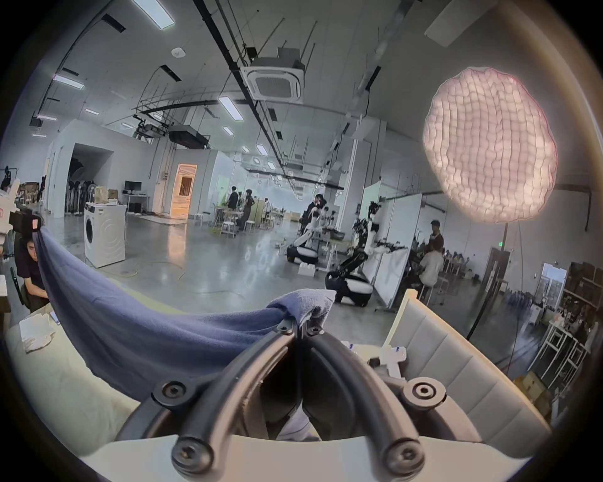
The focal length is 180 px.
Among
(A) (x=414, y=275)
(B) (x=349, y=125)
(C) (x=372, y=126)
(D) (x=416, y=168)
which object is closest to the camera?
(A) (x=414, y=275)

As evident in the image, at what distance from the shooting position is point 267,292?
238.1 cm

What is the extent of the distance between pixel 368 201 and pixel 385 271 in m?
1.725

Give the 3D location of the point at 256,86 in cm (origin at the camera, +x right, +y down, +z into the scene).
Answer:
(-79.7, -272.0, 228.4)

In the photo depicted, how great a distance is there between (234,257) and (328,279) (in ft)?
6.651

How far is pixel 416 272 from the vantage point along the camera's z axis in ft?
9.046

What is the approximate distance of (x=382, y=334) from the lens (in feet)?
5.861

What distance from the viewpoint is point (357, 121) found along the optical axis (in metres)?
5.018

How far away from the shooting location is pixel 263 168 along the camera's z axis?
23.152ft

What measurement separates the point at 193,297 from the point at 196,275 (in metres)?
0.665

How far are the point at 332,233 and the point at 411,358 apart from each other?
3419 mm

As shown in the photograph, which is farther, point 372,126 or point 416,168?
point 416,168

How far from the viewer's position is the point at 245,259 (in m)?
3.548

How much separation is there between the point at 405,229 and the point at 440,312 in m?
1.938

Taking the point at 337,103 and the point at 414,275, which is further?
the point at 337,103

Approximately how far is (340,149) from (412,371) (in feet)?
23.234

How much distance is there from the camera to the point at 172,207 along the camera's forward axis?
232.92 inches

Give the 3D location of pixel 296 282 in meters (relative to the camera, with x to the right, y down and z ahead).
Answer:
(-0.099, 0.704, 2.958)

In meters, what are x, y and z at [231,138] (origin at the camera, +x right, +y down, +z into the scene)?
(-2.912, -4.276, 6.237)

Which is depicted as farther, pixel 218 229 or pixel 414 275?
pixel 218 229

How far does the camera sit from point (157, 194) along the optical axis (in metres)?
5.348

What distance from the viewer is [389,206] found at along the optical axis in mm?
3187

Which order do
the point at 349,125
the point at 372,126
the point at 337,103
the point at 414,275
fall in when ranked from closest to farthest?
the point at 414,275, the point at 372,126, the point at 337,103, the point at 349,125
